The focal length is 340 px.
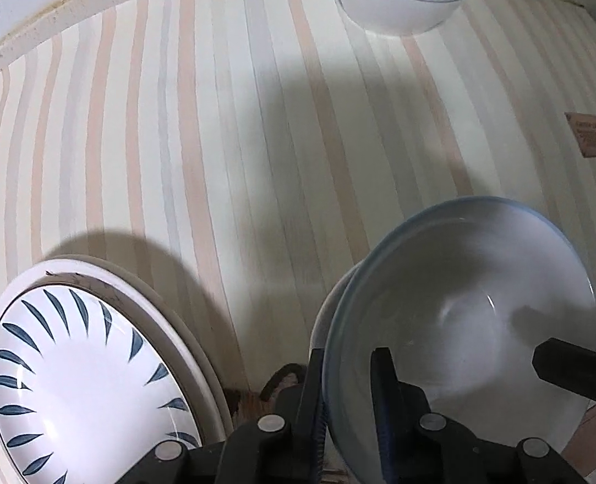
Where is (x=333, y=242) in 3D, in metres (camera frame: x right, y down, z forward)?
(0.023, 0.000, 0.214)

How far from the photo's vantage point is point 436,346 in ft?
0.489

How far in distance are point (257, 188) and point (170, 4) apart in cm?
21.6

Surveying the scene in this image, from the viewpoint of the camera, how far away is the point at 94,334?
0.591ft

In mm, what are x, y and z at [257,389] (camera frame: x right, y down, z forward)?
(-28, 93, 200)

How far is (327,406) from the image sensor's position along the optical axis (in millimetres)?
91

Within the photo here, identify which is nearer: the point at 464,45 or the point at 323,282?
the point at 323,282

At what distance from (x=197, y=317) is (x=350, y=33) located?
24.5cm

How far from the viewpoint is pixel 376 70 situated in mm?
234

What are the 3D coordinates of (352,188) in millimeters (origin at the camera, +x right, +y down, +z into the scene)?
(35, -35, 219)

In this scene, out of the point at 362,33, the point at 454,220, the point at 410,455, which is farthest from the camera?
the point at 362,33

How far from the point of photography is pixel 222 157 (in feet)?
0.728

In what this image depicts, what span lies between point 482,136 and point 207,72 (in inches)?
8.64

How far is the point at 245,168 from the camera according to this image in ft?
0.724

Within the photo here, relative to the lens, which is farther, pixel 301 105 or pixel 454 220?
pixel 301 105

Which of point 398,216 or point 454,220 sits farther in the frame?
point 398,216

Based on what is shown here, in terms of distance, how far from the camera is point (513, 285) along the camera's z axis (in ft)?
0.433

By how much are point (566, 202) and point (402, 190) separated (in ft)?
0.510

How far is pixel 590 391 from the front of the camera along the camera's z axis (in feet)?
0.265

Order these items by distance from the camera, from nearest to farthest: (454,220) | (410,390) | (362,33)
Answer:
1. (410,390)
2. (454,220)
3. (362,33)

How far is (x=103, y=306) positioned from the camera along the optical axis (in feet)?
0.557

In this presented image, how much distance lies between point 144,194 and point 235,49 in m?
0.131

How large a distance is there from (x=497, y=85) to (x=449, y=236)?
0.673 ft
